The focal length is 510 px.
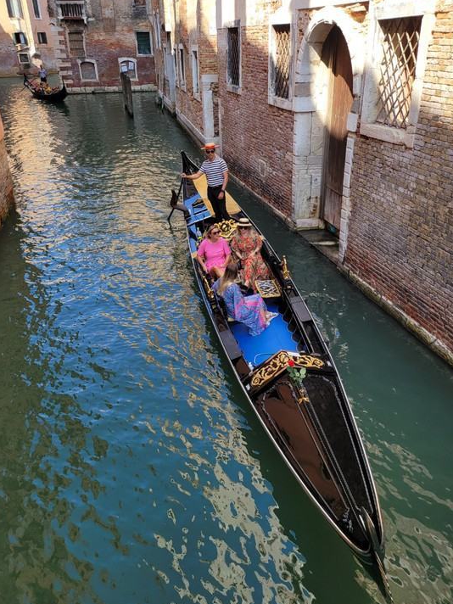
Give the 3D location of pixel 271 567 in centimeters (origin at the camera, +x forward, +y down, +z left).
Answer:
(341, 174, -29)

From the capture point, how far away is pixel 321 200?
8.18 m

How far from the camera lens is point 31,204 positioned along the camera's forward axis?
10.3 m

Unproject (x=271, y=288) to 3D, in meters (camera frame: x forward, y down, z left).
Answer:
(5.66, -0.16, -0.50)

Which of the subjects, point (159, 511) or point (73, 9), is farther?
point (73, 9)

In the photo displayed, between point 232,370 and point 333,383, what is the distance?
3.41 feet

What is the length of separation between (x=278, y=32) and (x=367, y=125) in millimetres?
3261

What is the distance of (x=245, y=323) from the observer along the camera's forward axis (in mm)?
5039

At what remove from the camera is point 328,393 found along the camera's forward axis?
13.0ft

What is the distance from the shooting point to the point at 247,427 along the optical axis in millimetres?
4574

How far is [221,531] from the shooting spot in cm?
365

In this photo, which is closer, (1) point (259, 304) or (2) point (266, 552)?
(2) point (266, 552)

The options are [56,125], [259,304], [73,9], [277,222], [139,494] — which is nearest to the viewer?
[139,494]

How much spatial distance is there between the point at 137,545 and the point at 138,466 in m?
0.74

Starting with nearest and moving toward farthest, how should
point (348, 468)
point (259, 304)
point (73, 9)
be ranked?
point (348, 468) < point (259, 304) < point (73, 9)

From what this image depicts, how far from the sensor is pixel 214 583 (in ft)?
10.9

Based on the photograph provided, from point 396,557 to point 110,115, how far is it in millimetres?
19859

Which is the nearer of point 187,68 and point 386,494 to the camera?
point 386,494

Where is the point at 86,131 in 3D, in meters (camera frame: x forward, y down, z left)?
(17.06, -5.77, 4.76)

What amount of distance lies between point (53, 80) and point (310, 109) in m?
28.6

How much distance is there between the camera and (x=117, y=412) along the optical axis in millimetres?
4803

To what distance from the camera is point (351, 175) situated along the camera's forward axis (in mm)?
6378

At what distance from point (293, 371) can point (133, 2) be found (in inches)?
1080
